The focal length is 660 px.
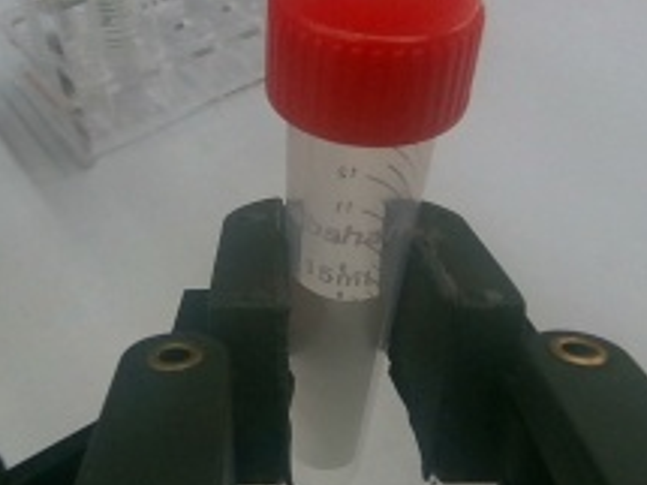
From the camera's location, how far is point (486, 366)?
0.08 m

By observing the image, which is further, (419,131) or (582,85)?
(582,85)

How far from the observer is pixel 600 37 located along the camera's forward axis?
339mm

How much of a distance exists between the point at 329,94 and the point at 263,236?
0.03m

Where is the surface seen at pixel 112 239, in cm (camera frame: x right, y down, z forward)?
(-7.8, -0.1, 23.7)

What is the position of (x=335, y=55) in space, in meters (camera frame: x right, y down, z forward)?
(0.001, -0.017, 0.061)

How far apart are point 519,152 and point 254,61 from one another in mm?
124

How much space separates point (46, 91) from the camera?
0.864 feet

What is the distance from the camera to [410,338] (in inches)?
3.53

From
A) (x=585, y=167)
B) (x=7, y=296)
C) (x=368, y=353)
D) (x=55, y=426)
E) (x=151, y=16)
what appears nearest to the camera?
(x=368, y=353)

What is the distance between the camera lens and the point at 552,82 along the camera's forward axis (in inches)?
12.25

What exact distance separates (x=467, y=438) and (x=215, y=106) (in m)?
0.23

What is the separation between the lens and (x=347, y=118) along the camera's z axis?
66mm

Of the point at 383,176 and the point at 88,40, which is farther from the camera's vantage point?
the point at 88,40

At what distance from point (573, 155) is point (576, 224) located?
40 mm

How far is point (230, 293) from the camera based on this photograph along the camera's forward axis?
7.8cm

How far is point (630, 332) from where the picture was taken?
0.22 metres

